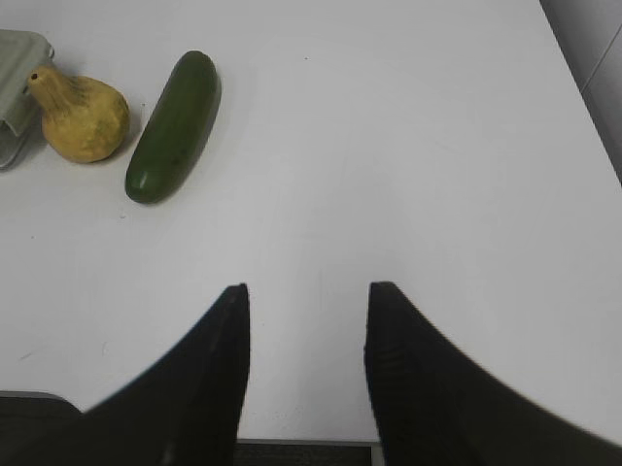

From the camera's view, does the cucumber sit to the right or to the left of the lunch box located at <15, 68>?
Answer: Right
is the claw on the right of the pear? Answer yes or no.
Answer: Yes
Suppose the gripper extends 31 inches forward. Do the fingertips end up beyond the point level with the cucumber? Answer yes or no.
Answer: Yes
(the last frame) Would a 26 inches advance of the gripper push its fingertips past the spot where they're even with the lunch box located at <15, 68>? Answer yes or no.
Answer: Yes
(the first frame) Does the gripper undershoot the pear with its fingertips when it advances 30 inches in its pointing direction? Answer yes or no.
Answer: No
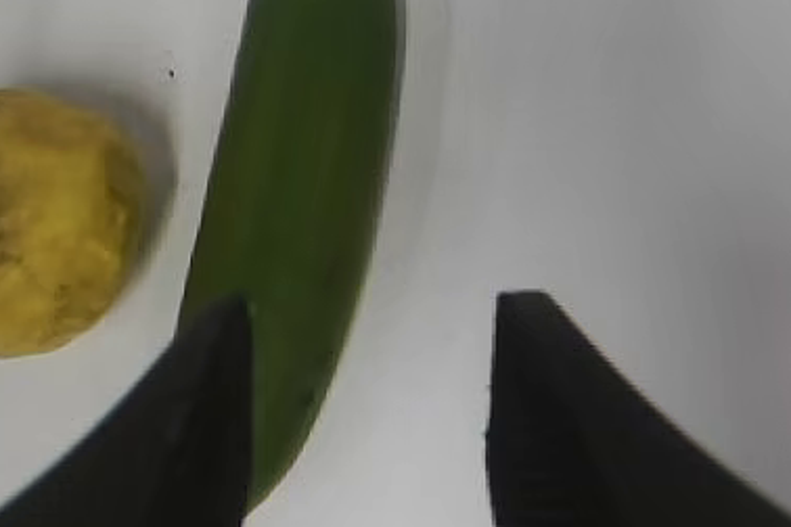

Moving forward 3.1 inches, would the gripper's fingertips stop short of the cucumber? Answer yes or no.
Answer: Yes
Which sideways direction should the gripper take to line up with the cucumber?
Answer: Left
